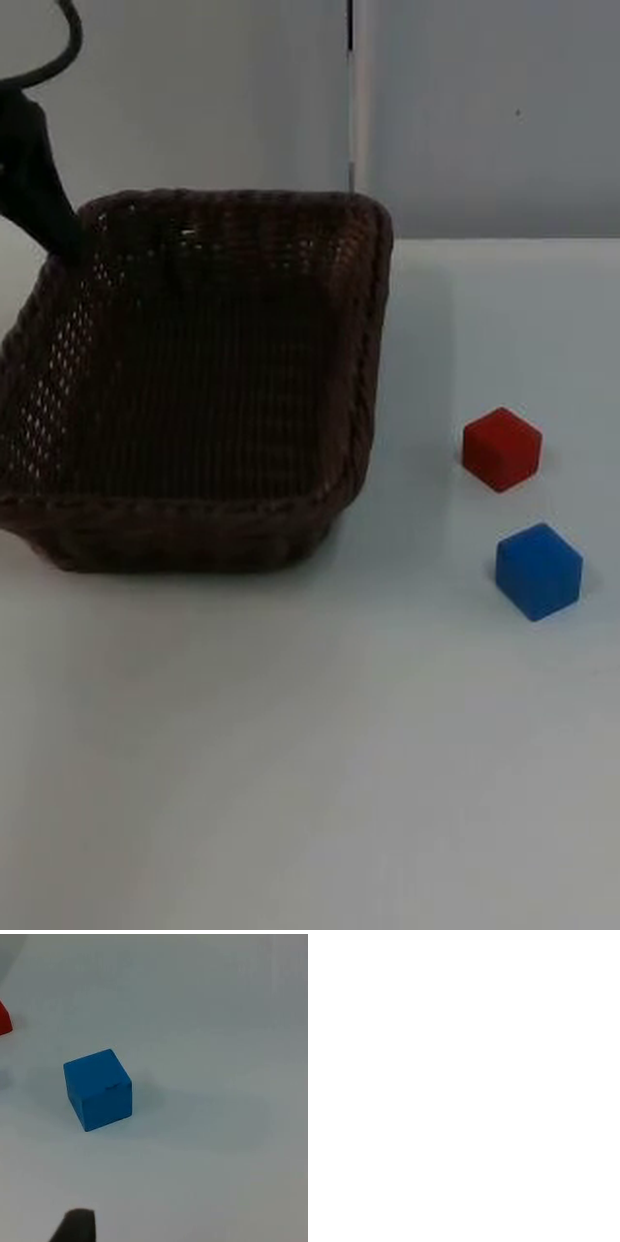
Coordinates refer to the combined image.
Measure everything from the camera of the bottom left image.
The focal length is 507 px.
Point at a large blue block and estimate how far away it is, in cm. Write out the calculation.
Location: (98, 1089)
Opposite edges: (88, 1055), (111, 1123)
Span in pixels = sqrt((111 - 88)**2 + (1123 - 1055)**2) = 72 px
Actual span ~ 6.8 cm
Distance from the camera = focal length * actual span / span in pixels = 507 * 6.8 / 72 = 47.9 cm
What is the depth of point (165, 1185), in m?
0.443
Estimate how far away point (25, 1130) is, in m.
0.486
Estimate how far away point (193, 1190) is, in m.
0.440
